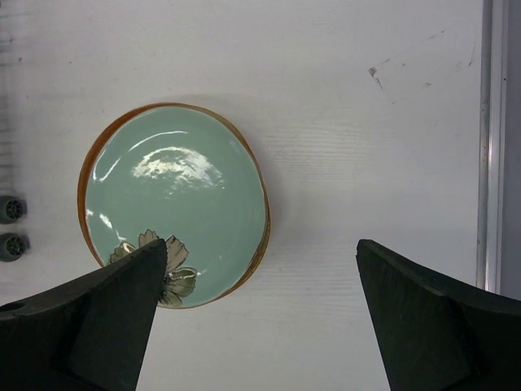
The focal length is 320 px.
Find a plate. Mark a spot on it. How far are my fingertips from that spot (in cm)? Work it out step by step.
Where the fingertips would meet: pixel (260, 248), depth ≈ 14.9 cm
Plate: pixel (171, 173), depth ≈ 31.5 cm
Forward = object depth - fingertip depth = 31.5 - 14.9 = 16.6 cm
Right of the fingertips ≈ -9.0 cm
Down from the fingertips ≈ -4.8 cm
Total distance = √(forward² + right² + down²) = √(16.6² + (-9.0)² + (-4.8)²) = 19.5 cm
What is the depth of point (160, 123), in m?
0.313
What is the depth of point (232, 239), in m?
0.310
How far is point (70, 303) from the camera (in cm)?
7.8
